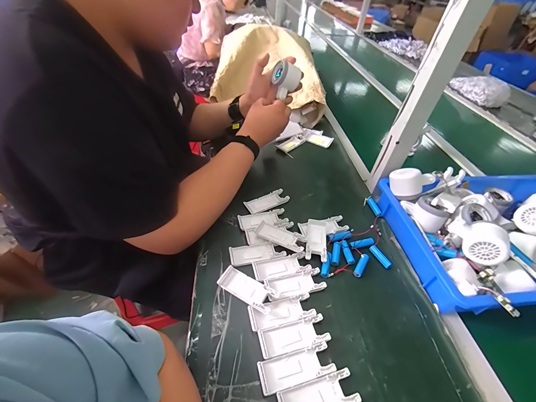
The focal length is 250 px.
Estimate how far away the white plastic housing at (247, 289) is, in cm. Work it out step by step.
Opposite edges: (219, 278), (271, 309)
Physical size ≈ 10.4 cm
Size in the image = √((271 − 219)² + (309 − 278)²) = 61 px
Depth = focal length × physical size / size in the image = 250 × 10.4 / 61 = 42.6 cm
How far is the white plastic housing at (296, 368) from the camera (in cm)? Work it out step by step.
Opposite edges: (262, 388), (334, 364)
Physical size ≈ 10.8 cm
Size in the image = √((334 − 262)² + (388 − 364)²) = 76 px
Depth = focal length × physical size / size in the image = 250 × 10.8 / 76 = 35.5 cm
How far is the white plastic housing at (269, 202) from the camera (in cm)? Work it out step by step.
Opposite edges: (248, 210), (287, 195)
Physical size ≈ 9.9 cm
Size in the image = √((287 − 248)² + (210 − 195)²) = 42 px
Depth = focal length × physical size / size in the image = 250 × 9.9 / 42 = 58.9 cm
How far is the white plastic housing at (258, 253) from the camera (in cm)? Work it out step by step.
Opposite edges: (231, 263), (281, 254)
Physical size ≈ 9.9 cm
Size in the image = √((281 − 231)² + (263 − 254)²) = 51 px
Depth = focal length × physical size / size in the image = 250 × 9.9 / 51 = 48.5 cm
